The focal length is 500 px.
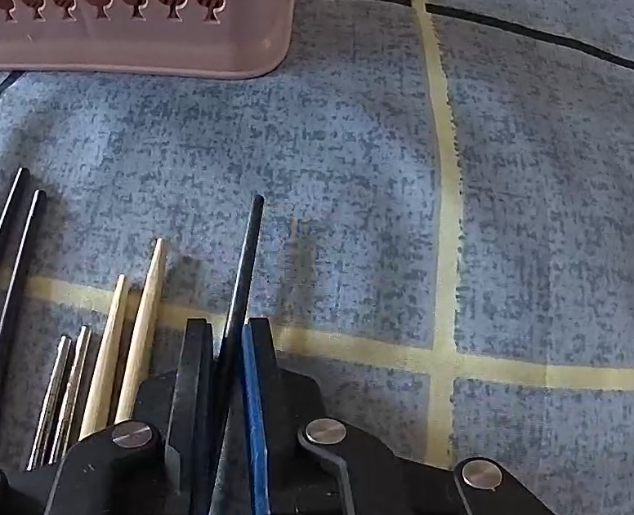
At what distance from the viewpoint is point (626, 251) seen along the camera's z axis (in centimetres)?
15.2

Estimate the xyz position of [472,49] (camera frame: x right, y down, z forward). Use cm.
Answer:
(6.8, -8.4, 19.0)

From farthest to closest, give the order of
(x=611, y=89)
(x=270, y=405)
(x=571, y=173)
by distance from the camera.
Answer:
(x=611, y=89), (x=571, y=173), (x=270, y=405)

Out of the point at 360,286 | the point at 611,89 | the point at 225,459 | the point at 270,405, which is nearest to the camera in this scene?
the point at 270,405

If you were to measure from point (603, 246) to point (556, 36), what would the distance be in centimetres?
11.2

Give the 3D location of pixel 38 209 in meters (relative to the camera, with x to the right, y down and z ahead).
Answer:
(-0.087, -0.014, 0.141)

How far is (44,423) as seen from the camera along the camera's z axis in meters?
0.11

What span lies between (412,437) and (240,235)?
74 mm

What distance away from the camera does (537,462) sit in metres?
0.12

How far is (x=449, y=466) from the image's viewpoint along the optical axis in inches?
4.72

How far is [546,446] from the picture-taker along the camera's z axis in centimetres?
12.4

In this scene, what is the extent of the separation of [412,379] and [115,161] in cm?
11.3

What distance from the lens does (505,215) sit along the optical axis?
0.15 metres

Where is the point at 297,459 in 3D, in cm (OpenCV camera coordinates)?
(-0.2, 3.4, 7.9)

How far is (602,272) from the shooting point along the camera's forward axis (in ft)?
0.49

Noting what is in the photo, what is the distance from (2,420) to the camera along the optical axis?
11.3 centimetres

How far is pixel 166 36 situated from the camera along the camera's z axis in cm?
16.3

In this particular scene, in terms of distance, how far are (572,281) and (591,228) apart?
0.02m

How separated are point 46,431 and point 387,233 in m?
0.11

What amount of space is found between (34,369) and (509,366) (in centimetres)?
13.1

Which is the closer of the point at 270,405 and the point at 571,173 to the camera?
the point at 270,405

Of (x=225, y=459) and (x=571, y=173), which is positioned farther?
(x=571, y=173)
